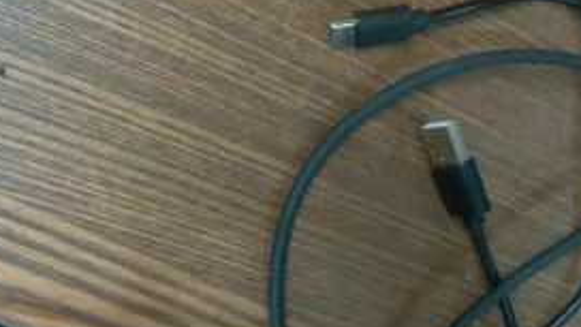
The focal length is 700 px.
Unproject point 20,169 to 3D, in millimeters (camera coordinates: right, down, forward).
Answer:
(-66, 2, 175)

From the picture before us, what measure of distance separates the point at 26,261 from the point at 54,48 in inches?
2.12

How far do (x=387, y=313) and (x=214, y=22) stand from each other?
0.10m

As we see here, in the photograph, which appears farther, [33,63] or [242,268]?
[242,268]

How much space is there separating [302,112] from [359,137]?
1.9 cm

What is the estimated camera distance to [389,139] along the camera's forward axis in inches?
7.86

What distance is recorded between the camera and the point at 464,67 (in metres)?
0.20

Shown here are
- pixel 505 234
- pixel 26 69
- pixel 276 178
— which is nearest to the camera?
pixel 26 69

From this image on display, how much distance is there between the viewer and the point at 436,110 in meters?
0.20

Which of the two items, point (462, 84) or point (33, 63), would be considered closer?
point (33, 63)

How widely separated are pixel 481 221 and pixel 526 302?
35mm

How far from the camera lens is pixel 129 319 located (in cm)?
18.7

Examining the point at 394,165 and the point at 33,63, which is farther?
the point at 394,165

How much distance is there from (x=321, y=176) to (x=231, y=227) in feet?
0.09

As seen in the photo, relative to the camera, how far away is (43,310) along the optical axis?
181 mm

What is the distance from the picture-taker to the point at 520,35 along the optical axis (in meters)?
0.21

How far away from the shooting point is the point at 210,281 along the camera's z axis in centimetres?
19.1

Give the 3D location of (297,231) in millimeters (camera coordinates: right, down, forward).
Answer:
(2, 19, 196)

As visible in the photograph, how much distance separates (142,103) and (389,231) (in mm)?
80

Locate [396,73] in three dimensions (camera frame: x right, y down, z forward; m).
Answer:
(0.031, -0.026, 0.197)

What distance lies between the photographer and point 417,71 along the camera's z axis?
0.650 feet

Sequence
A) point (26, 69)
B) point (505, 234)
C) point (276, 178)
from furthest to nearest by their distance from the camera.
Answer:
point (505, 234) → point (276, 178) → point (26, 69)

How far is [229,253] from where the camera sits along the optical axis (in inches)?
7.55
